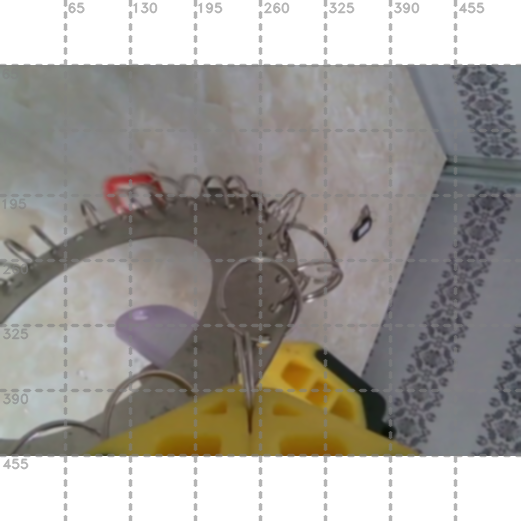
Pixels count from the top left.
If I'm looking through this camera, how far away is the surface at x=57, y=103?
It's 280 millimetres away.
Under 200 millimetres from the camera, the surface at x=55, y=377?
No.
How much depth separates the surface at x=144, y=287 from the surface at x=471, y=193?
Looks like 461 millimetres.
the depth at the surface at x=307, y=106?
470 millimetres.
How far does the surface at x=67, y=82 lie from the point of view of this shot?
I'd say 281 millimetres.
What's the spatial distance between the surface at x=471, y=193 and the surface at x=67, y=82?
My estimate is 754 millimetres.
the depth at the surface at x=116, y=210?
Around 330 millimetres.
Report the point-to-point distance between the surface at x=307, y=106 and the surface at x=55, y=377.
That's roughly 356 millimetres.
